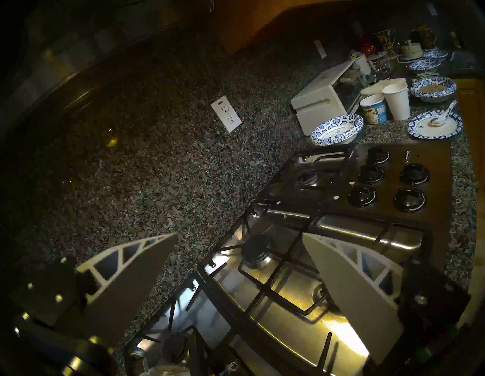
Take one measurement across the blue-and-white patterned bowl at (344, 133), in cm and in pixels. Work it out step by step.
Actual size ≈ 17.9 cm
Edges: (311, 133), (362, 127)
Apparent size = √((362 − 311)² + (133 − 127)²) = 51 px
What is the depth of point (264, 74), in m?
0.716
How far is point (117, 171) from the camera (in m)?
0.453
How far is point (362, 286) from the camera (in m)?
0.064
